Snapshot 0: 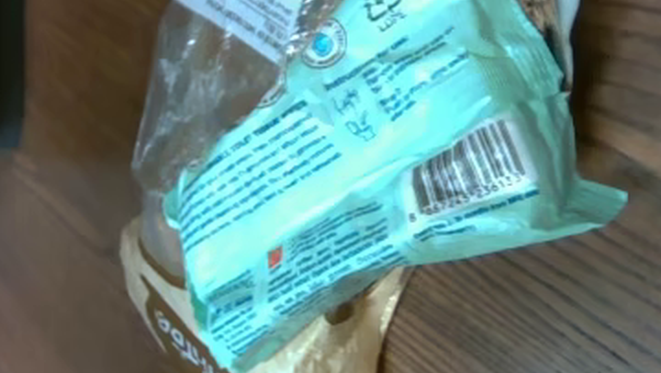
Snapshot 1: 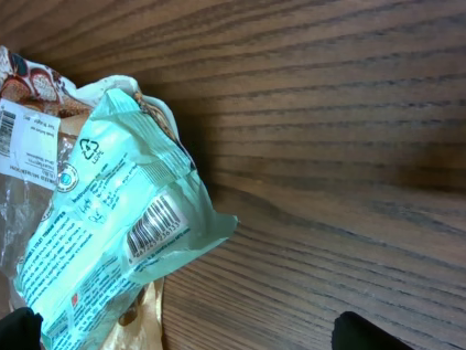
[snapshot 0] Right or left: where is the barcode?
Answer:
Right.
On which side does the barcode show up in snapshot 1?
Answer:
Left.
